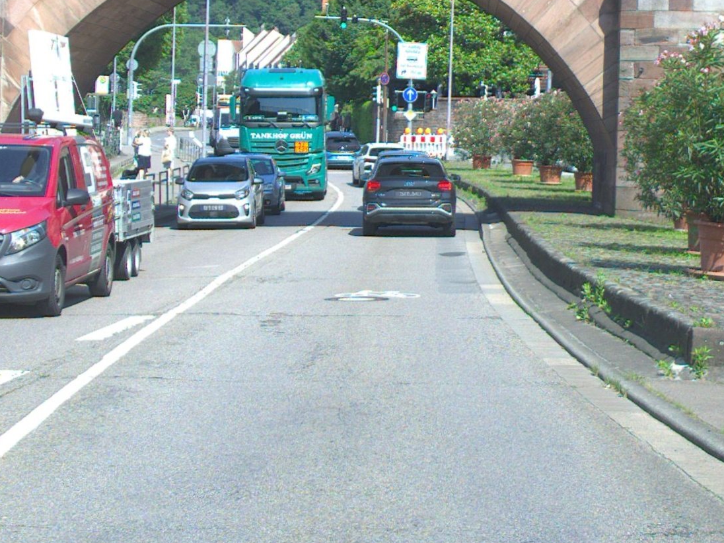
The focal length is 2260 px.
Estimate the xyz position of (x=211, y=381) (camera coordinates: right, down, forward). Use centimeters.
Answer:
(-109, 79, 1634)

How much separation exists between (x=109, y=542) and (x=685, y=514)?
8.84 ft

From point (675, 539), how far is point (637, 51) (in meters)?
33.4

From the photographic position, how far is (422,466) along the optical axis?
1214 centimetres

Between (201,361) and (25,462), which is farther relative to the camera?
(201,361)

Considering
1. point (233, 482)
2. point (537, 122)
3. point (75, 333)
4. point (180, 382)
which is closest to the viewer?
point (233, 482)

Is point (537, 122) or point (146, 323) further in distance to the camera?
point (537, 122)

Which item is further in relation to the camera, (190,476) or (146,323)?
(146,323)

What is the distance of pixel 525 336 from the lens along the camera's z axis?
2066 cm

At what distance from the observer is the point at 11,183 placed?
78.1 ft

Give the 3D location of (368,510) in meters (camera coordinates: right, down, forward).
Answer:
(0.03, 1.10, 10.47)

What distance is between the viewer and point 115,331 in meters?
20.7

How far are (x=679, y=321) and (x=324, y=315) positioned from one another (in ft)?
18.1

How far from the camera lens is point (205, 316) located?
22.5 meters

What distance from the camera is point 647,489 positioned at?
1116cm

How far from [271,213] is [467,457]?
34.1 m

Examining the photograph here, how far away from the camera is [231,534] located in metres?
9.86

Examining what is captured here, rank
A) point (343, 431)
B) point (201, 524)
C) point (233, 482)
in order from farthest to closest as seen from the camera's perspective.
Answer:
1. point (343, 431)
2. point (233, 482)
3. point (201, 524)

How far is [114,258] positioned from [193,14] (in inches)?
1008

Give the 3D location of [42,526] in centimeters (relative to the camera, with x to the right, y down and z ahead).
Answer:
(-140, 111, 994)

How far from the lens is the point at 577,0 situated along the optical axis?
4261 cm

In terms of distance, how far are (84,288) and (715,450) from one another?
11.7m

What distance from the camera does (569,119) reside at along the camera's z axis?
2467 inches
